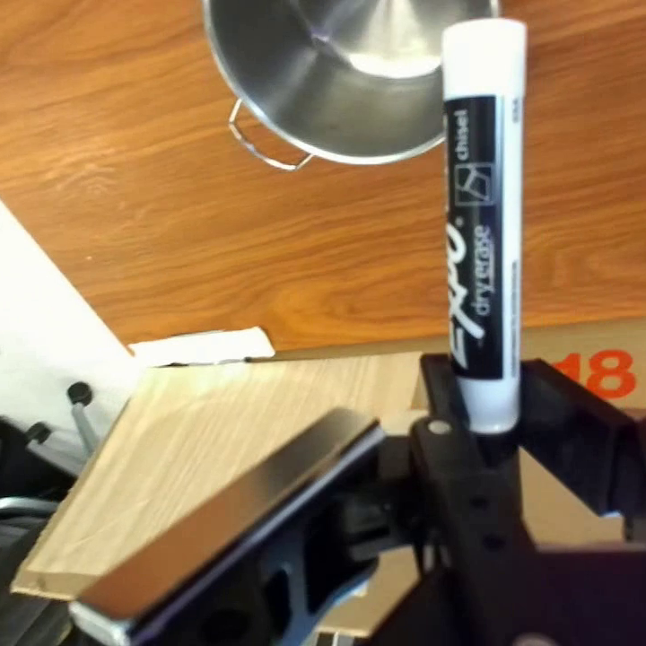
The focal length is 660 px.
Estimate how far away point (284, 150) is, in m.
0.338
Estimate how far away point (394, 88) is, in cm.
27.6
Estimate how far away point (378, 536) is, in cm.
11.9
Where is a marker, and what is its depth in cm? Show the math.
Location: (486, 224)
Endpoints: (446, 227), (522, 227)
Size in the image = 522 - 446 = 76 px
Physical size ≈ 1.6 cm
Distance = focal length * physical size / size in the image = 660 * 1.6 / 76 = 13.9 cm
